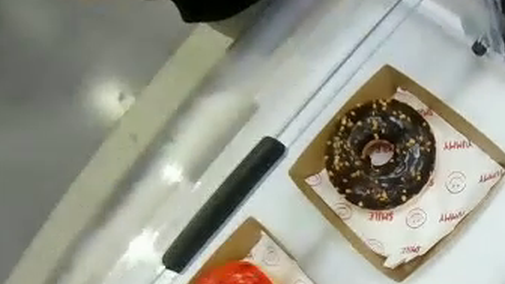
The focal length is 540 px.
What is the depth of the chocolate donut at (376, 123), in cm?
45.2
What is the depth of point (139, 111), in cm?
181.6
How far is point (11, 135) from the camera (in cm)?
209.4
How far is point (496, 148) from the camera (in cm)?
40.7
